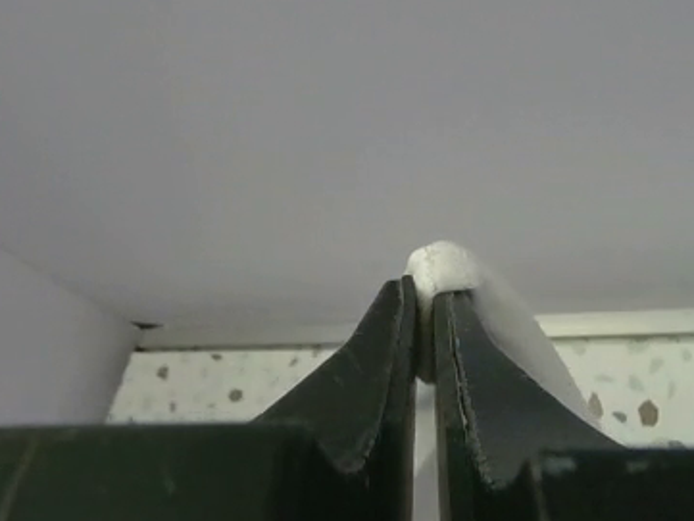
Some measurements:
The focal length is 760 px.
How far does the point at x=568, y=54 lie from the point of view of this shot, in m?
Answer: It's roughly 0.364 m from the lens.
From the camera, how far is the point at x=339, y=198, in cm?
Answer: It's about 55.0 cm away.
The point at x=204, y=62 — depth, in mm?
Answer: Maybe 446 mm.
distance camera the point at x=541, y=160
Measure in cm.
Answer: Looks like 44.8 cm.
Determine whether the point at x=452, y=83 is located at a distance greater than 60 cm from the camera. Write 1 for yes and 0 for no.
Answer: 0
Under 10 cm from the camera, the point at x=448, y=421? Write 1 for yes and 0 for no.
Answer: 1
